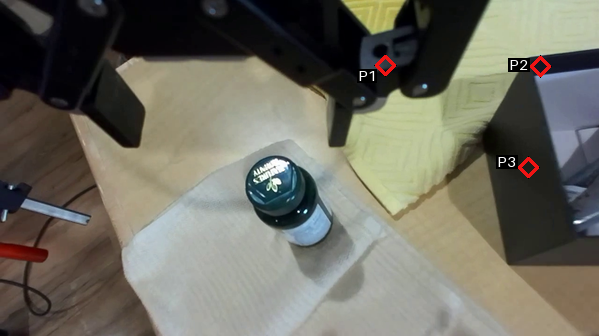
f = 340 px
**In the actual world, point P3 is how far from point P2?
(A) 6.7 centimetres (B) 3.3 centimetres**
A

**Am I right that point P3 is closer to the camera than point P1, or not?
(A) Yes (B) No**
B

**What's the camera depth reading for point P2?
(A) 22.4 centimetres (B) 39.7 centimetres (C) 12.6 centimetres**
A

